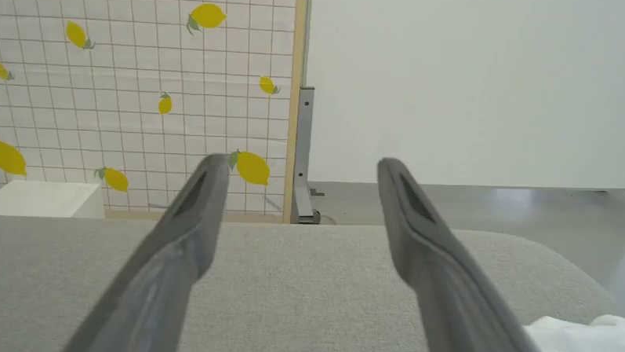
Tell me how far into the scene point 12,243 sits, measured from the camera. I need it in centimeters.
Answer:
about 38 cm
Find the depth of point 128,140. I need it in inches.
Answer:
about 35 in
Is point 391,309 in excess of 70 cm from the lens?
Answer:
nope
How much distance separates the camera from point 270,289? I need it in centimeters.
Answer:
about 36 cm
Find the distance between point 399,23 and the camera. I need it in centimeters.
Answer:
about 98 cm
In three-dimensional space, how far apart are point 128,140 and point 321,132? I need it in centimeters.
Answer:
about 51 cm
